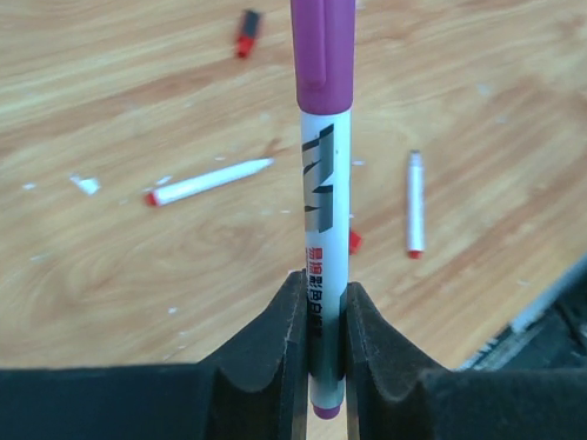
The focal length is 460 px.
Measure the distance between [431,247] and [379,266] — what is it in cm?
5.0

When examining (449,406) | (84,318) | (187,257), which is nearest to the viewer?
(449,406)

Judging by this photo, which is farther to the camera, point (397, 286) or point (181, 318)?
point (397, 286)

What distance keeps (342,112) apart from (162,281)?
212 millimetres

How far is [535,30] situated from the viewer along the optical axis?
453mm

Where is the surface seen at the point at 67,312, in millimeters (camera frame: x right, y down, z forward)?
(-120, 49, 252)

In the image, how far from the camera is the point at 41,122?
0.890 feet

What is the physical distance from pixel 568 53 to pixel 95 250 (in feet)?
1.600

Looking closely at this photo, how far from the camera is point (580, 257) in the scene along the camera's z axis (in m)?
0.399

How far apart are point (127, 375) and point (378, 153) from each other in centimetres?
32.7

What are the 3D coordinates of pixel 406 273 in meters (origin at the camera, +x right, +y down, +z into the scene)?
(0.083, 0.039, 0.330)

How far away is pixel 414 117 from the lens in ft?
1.208

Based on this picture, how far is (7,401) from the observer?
0.035 meters

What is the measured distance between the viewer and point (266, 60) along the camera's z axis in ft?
1.090

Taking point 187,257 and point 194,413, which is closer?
point 194,413

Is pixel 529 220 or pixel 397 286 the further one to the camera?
pixel 529 220

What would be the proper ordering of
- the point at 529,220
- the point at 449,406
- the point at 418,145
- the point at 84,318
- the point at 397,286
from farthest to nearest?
the point at 529,220 > the point at 418,145 > the point at 397,286 > the point at 84,318 > the point at 449,406

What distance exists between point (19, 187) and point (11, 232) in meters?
0.025

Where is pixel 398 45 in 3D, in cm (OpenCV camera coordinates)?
(8.8, -14.6, 38.0)

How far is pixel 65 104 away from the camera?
278mm

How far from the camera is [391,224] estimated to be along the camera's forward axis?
1.102 feet

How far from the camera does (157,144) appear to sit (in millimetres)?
291

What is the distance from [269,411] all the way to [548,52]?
0.514 meters
